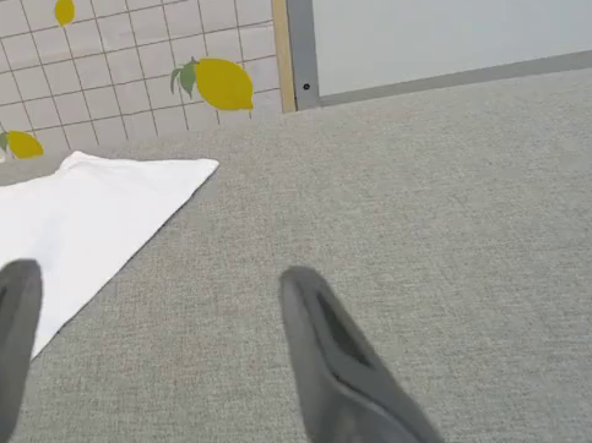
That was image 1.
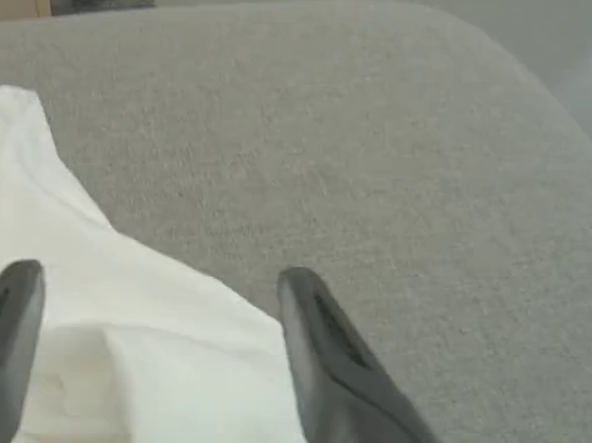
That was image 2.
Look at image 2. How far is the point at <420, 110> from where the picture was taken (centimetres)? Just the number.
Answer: 34.1
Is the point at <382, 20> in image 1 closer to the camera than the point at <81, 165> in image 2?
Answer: No
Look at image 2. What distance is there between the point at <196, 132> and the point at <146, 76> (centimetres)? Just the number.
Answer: 5.0
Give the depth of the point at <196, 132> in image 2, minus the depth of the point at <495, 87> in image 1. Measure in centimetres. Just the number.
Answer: -13.3
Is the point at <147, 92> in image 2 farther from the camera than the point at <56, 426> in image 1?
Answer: Yes
